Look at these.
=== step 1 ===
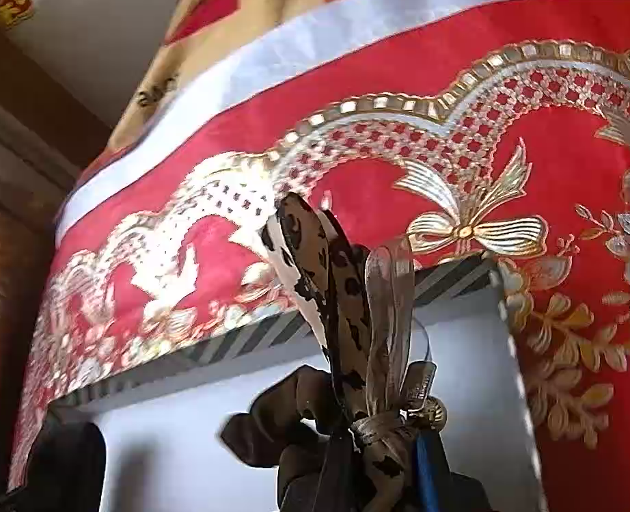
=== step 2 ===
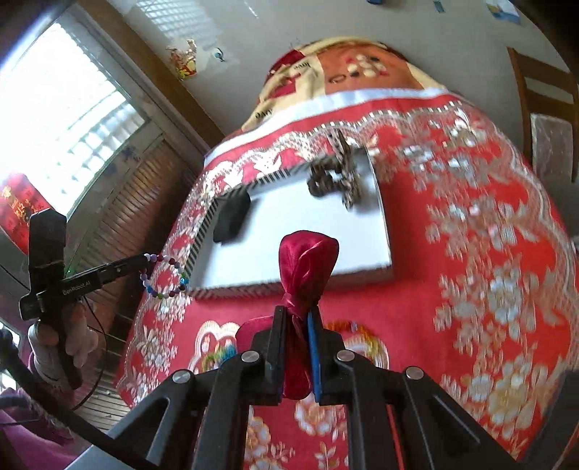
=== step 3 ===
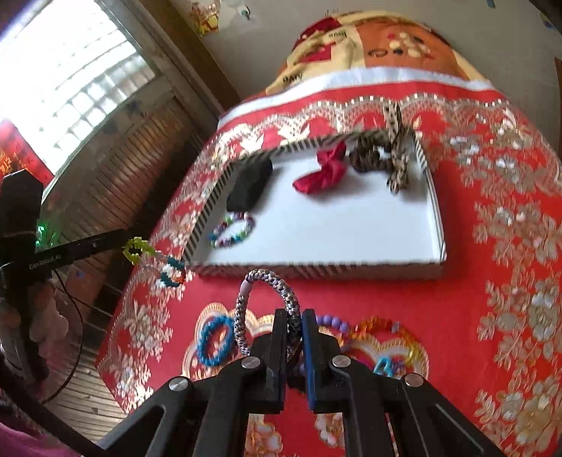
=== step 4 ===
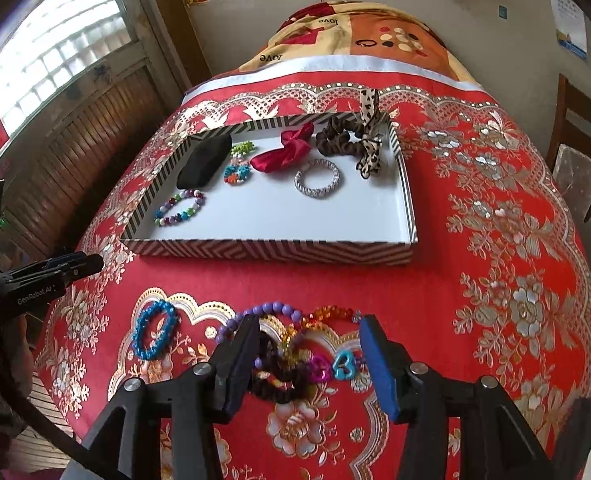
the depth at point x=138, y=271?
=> 27 cm
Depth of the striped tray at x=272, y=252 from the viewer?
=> 22 cm
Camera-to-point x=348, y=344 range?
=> 18 cm
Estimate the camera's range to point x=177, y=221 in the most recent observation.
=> 30 cm
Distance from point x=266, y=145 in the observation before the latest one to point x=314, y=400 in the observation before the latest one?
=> 48 cm
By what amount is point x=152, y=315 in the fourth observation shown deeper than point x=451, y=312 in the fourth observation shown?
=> 6 cm
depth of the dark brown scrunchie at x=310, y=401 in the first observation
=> 12 cm
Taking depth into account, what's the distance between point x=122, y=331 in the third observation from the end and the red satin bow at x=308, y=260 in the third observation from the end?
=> 70 cm
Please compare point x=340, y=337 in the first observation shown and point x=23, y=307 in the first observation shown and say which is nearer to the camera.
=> point x=340, y=337 in the first observation shown
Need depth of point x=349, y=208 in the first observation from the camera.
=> 23 cm
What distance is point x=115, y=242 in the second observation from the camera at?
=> 53 cm
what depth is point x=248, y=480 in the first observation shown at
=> 17 cm
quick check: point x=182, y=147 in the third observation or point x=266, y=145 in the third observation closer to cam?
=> point x=266, y=145 in the third observation
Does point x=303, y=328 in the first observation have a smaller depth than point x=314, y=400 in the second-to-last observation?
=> no
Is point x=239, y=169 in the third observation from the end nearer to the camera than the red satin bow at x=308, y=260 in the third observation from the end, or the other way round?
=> the red satin bow at x=308, y=260 in the third observation from the end
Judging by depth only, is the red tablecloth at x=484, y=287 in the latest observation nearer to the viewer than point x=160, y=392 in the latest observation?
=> no
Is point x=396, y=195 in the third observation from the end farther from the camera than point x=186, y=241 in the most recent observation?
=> yes
